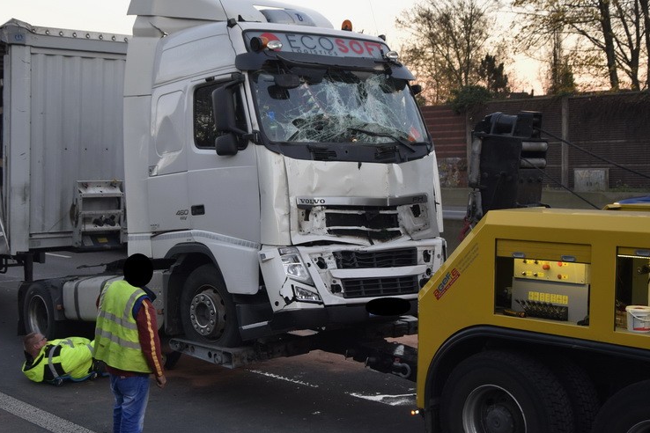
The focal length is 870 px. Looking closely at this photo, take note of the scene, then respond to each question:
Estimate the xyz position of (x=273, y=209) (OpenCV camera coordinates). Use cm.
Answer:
(-41, -6, 688)

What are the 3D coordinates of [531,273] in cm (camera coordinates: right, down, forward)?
(124, 34, 527)

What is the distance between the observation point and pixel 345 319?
22.6 feet

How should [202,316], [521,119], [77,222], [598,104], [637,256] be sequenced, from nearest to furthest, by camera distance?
[637,256]
[521,119]
[202,316]
[77,222]
[598,104]

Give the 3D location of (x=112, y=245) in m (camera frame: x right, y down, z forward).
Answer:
(-2.46, 0.34, 10.00)

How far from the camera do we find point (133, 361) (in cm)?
575

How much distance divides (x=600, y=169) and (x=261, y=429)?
2074 centimetres

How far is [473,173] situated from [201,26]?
2943mm

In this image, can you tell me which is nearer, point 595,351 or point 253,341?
point 595,351

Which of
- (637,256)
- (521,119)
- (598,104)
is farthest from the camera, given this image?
(598,104)

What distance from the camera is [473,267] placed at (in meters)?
5.47

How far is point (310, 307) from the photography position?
22.4 ft

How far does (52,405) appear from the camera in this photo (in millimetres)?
7703

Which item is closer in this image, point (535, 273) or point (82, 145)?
point (535, 273)

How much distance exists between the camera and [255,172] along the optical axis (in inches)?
275

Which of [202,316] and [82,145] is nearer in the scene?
[202,316]

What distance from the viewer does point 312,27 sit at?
25.8 ft

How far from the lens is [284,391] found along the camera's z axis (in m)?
8.24

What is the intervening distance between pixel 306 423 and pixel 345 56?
3174 millimetres

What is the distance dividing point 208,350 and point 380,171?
2.12 meters

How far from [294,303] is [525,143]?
212 cm

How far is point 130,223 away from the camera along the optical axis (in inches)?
334

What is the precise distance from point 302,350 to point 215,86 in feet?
7.86
